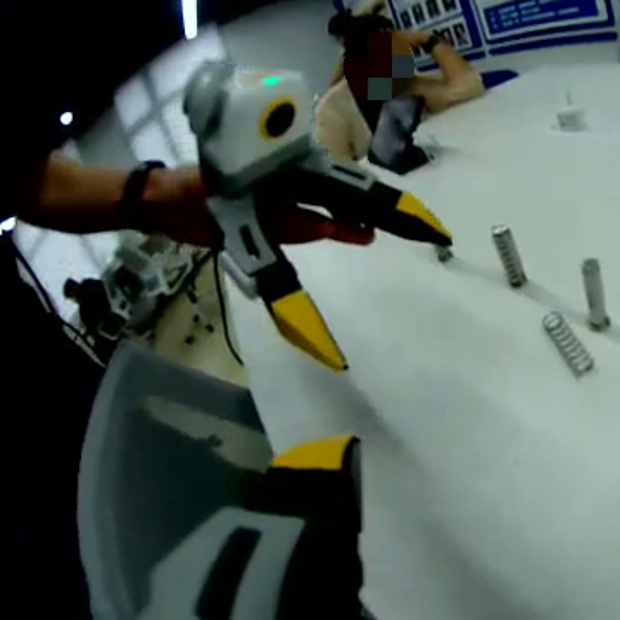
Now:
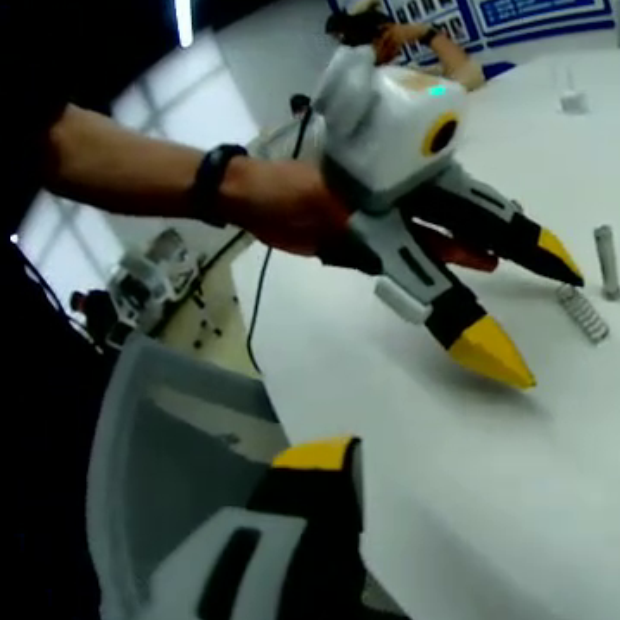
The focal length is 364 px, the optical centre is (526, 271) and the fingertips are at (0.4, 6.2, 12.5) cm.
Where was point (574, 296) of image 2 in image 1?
[560, 325]
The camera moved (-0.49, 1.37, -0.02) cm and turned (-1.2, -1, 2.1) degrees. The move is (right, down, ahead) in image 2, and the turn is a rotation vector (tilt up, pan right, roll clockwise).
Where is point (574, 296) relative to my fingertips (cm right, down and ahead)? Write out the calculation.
In image 1: (560, 325)
Lens distortion: small
Without the rotation = (560, 325) rotated by (1.2, 1, -2.1) degrees = (568, 316)
Shift in y = 316 − 296 = 20 px
Pixels from centre = 316 − 271 = 45 px
Depth = (focal length × move down − pixels from centre × move ahead) ÷ shift = (364 × 1.37 − 45 × (-0.02)) ÷ 20 = (498.68 − (-0.9)) ÷ 20 = 499.58 ÷ 20 = 25.0 cm
Right of the camera = (x − centre x) × depth ÷ focal length = (574 − 526) × 25.0 ÷ 364 = 3.3 cm
Down from the camera = (y − centre y) × depth ÷ focal length = (296 − 271) × 25.0 ÷ 364 = 1.7 cm
From the fingertips = (right, down, depth) − fingertips = (3.3, 1.7, 25.0) − (0.4, 6.2, 12.5) = (2.9, -4.5, 12.5) cm
If I closed now, would that point be between the fingertips? no
